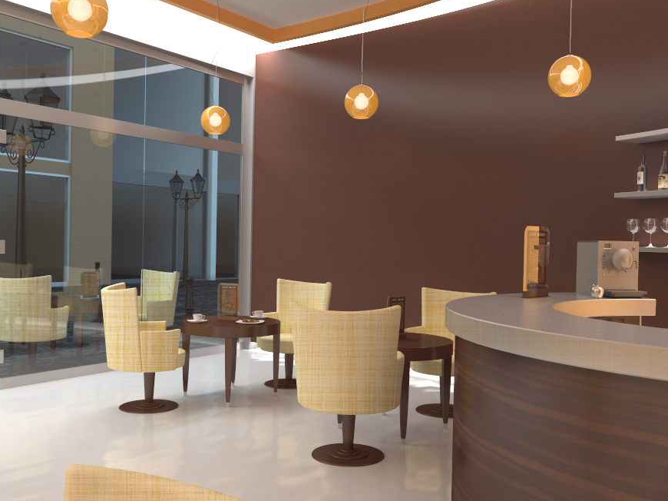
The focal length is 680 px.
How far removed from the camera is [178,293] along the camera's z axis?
7906 millimetres

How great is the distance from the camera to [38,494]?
3.68 metres

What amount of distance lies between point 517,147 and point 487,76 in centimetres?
82

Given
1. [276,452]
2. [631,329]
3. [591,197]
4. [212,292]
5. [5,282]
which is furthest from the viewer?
[212,292]

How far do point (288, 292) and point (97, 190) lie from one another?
7.29 feet

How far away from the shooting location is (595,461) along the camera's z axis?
2242mm

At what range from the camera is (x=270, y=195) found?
28.2 ft

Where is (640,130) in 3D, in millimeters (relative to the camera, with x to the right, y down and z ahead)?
(2454, -961, 5459)

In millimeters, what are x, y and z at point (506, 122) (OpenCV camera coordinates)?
(1658, -1230, 6562)

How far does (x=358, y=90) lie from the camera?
19.3 feet

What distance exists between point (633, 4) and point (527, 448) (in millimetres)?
4425

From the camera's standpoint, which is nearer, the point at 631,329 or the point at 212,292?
the point at 631,329

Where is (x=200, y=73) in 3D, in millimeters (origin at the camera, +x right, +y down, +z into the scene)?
(-1593, -2104, 8104)

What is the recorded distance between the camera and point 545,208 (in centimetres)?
622

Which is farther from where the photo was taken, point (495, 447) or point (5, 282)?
point (5, 282)

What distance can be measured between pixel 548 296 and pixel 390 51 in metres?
4.32

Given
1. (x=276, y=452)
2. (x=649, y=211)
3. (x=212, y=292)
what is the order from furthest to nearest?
(x=212, y=292), (x=649, y=211), (x=276, y=452)

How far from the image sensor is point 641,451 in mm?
2126

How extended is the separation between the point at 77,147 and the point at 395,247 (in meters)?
3.46

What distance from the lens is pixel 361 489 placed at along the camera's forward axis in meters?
3.86

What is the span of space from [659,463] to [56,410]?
473 cm

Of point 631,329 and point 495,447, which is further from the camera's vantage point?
point 495,447

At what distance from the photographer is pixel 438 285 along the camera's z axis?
711 centimetres
